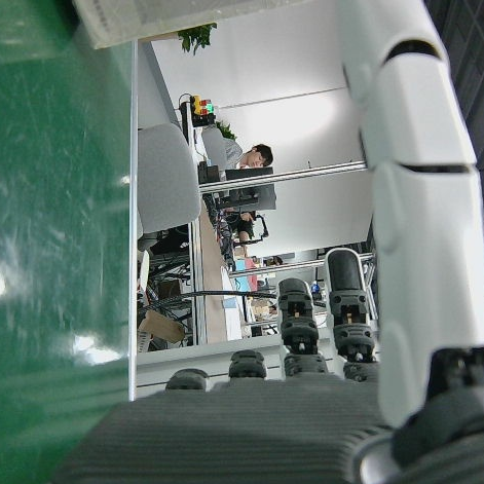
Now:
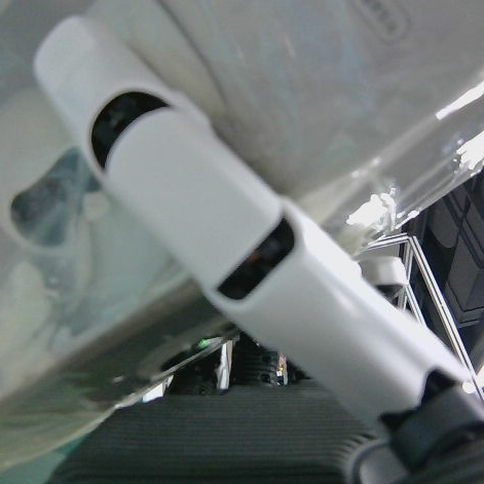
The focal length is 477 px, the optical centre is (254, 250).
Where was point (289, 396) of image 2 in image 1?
on the gripper
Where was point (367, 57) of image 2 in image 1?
out of view
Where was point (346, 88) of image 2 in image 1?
out of view
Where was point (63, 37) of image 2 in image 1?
out of view
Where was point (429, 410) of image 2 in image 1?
on the gripper
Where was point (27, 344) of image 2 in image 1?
out of view
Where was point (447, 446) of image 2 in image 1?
on the gripper
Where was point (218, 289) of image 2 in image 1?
moved
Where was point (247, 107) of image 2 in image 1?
out of view
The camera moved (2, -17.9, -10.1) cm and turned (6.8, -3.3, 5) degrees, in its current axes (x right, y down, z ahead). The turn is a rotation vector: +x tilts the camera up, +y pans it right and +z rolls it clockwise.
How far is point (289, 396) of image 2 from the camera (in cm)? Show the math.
Match in image 1: it moves with the camera, so can't triangulate
Estimated depth ≈ 9.8 cm
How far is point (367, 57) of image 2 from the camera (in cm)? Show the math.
Match in image 1: out of view, so can't triangulate
Estimated depth ≈ 10.0 cm
